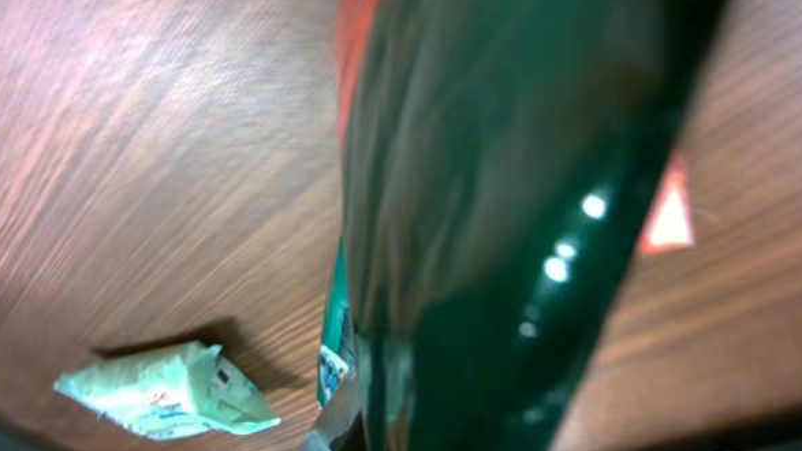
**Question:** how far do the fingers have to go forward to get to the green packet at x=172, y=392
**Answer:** around 10.7 centimetres

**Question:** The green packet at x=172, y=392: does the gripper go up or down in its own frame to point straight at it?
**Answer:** down

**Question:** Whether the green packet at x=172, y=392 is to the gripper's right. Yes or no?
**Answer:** no

